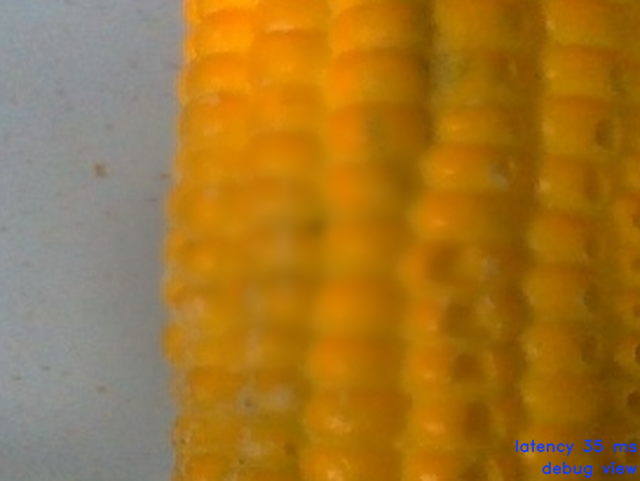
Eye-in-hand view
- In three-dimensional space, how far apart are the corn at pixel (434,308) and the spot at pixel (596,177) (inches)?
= 0.6
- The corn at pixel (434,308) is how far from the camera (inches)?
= 2.6
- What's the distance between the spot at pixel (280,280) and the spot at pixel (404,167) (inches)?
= 0.5
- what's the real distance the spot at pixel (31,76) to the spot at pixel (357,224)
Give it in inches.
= 2.6
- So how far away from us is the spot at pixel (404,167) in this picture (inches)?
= 2.7
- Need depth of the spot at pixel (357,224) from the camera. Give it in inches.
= 2.7
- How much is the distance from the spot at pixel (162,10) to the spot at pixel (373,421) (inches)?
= 2.9
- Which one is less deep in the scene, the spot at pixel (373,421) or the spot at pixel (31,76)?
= spot at pixel (373,421)
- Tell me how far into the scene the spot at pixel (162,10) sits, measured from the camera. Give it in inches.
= 4.8
